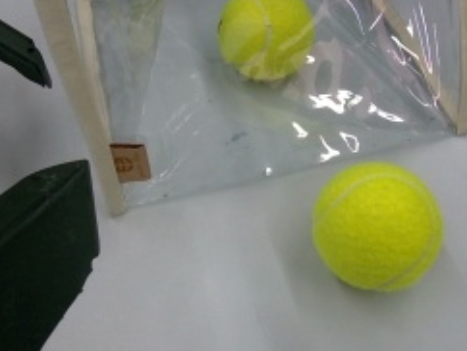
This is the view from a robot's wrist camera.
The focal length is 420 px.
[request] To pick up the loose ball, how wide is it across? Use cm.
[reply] Approximately 6.4 centimetres.
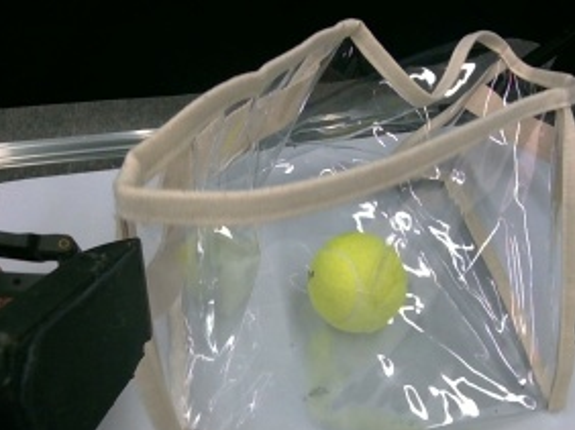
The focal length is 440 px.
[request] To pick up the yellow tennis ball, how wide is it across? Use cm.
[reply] Approximately 6.4 centimetres.
